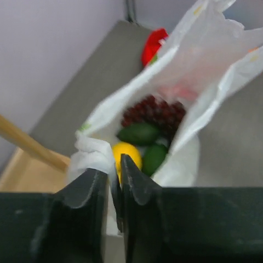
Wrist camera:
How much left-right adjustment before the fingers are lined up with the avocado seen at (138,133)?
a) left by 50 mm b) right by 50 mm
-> b) right by 50 mm
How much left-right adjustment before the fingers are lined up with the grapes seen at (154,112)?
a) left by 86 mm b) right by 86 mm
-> b) right by 86 mm
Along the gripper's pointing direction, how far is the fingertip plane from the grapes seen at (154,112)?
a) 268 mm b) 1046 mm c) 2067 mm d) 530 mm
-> a) 268 mm
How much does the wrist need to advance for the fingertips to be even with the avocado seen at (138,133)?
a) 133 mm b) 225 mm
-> b) 225 mm
